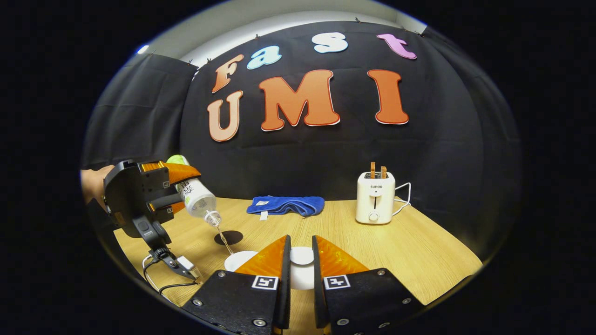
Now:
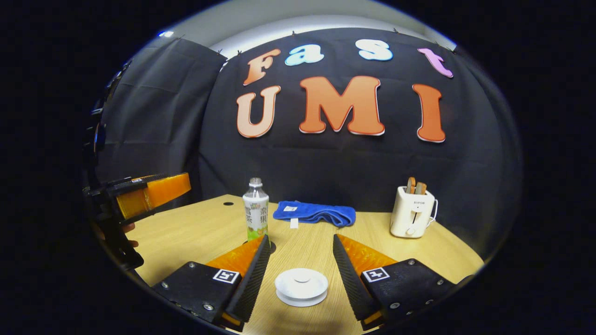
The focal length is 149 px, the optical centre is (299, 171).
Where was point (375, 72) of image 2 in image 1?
[329, 64]
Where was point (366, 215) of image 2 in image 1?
[335, 203]
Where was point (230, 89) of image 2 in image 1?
[201, 97]
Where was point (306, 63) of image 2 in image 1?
[265, 65]
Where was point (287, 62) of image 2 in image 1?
[248, 66]
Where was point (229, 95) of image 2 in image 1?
[201, 103]
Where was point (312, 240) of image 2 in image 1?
[276, 229]
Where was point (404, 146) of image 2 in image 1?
[363, 132]
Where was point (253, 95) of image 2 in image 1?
[220, 101]
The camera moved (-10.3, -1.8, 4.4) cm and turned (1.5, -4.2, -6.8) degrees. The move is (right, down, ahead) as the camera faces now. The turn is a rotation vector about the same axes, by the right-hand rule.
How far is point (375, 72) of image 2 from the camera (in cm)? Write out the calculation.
In image 1: (329, 64)
Lens distortion: too large to triangulate
Depth by eye ≈ 46.6 cm
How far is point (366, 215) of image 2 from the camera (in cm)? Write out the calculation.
In image 1: (335, 203)
Lens distortion: too large to triangulate
Depth by eye ≈ 56.9 cm
